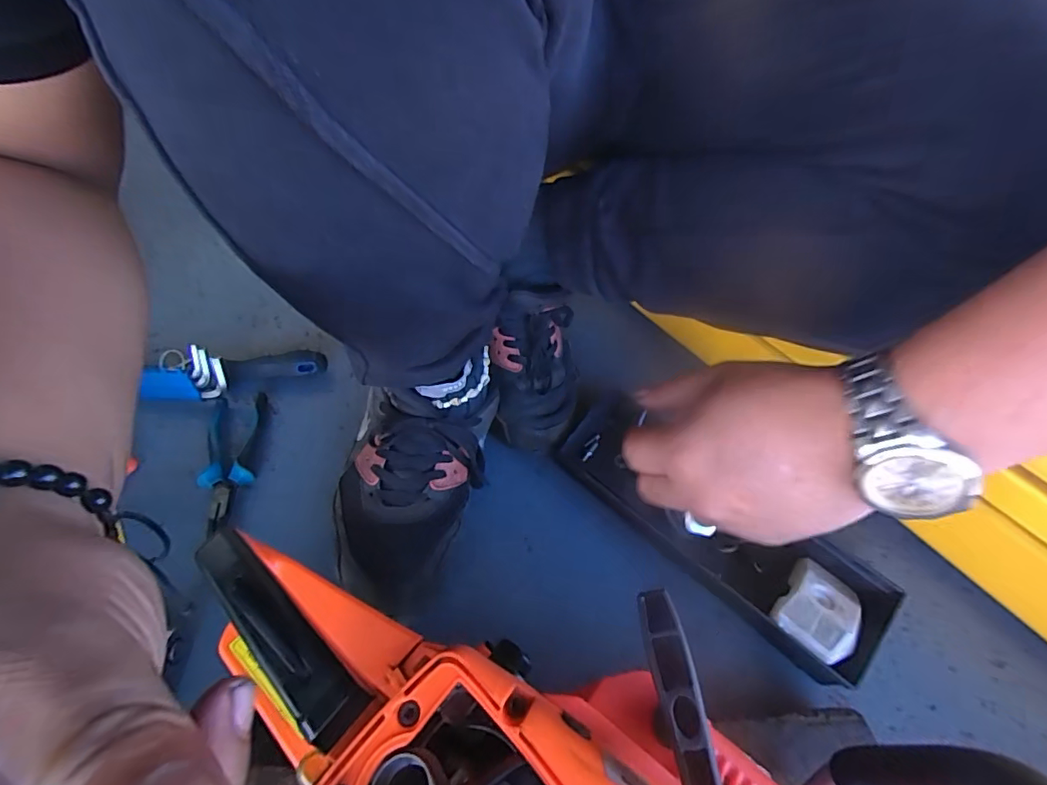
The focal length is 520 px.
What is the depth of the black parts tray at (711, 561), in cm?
45.6
